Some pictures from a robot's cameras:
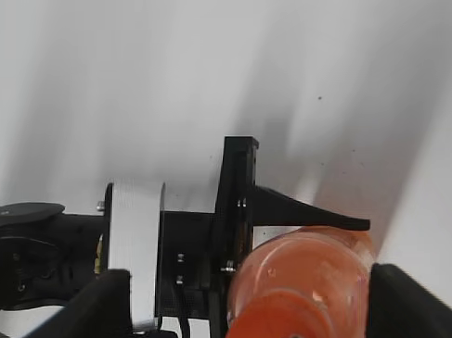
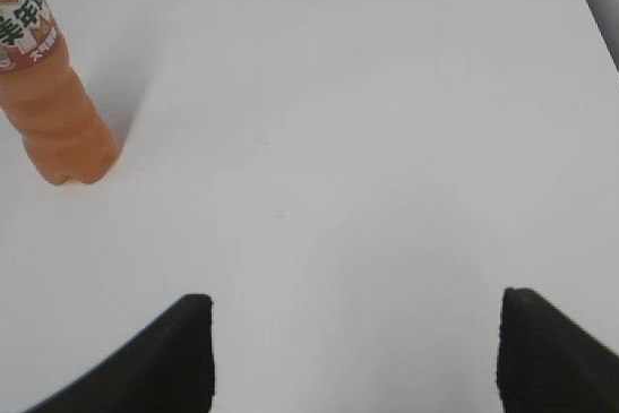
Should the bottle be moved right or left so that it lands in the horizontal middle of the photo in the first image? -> left
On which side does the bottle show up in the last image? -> left
